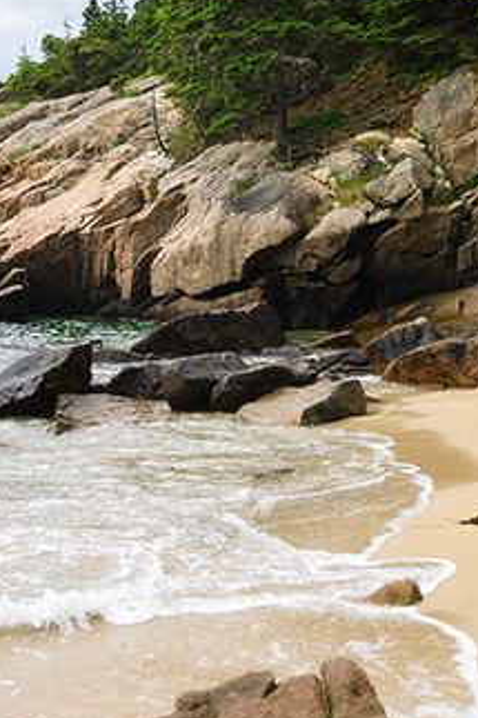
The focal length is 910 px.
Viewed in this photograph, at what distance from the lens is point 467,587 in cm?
725

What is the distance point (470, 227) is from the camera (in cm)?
2772

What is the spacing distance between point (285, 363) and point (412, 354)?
123 inches

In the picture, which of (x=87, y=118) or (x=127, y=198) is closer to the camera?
(x=127, y=198)

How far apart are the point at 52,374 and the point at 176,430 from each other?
137 inches

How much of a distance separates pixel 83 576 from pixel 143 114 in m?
42.8

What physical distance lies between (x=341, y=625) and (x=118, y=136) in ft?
143

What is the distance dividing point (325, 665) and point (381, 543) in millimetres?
4161

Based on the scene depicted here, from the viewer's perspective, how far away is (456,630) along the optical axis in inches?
252

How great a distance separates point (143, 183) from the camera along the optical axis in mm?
38483

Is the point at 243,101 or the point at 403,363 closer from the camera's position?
the point at 403,363

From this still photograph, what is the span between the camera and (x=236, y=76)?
34040mm

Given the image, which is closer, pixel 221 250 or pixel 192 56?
pixel 221 250

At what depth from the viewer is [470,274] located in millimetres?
27854

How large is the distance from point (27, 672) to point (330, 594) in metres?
2.48

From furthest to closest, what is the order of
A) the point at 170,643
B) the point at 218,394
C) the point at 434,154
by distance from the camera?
the point at 434,154 > the point at 218,394 > the point at 170,643

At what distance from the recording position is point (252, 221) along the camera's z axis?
2947 centimetres

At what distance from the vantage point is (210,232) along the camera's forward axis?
30.6 m

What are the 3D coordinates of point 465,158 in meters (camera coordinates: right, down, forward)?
(6.93, -6.18, 28.63)

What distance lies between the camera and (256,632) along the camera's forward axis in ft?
21.4

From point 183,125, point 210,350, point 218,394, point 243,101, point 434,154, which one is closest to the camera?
point 218,394

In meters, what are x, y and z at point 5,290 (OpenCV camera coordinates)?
(-9.91, -2.93, 37.84)

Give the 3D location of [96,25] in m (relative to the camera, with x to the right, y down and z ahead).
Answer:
(-10.35, -24.19, 65.01)
